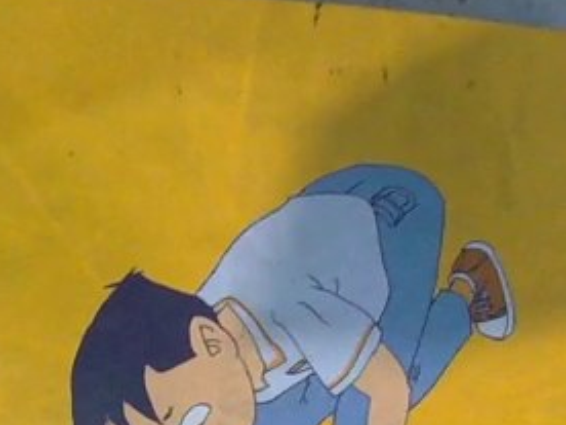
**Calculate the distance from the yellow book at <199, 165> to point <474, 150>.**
about 5.6cm

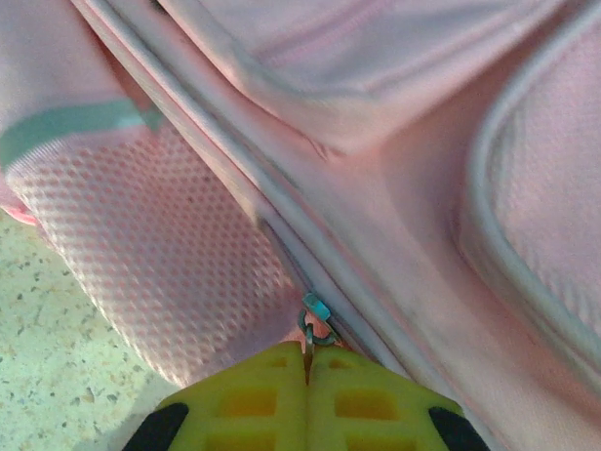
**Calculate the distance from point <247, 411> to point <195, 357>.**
about 3.4cm

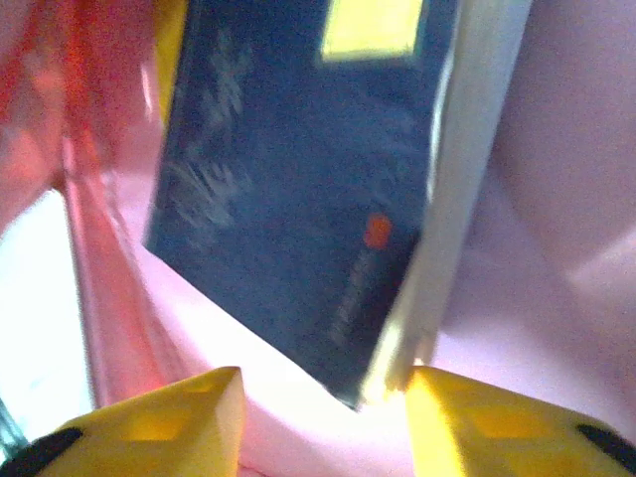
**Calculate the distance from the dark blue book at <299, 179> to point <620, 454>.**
about 8.7cm

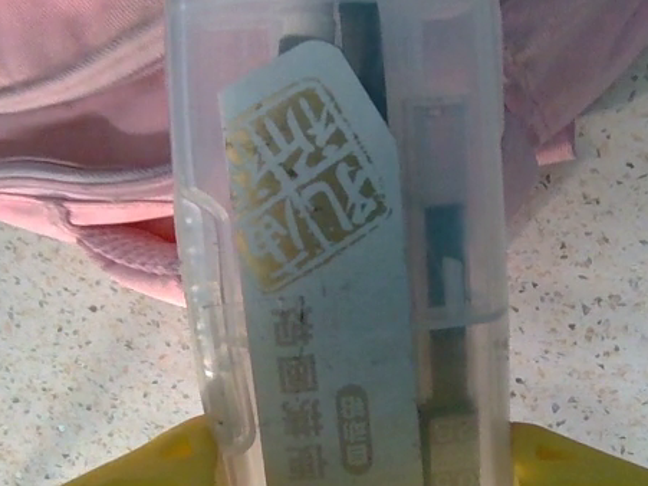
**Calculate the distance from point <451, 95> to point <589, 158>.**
about 11.5cm

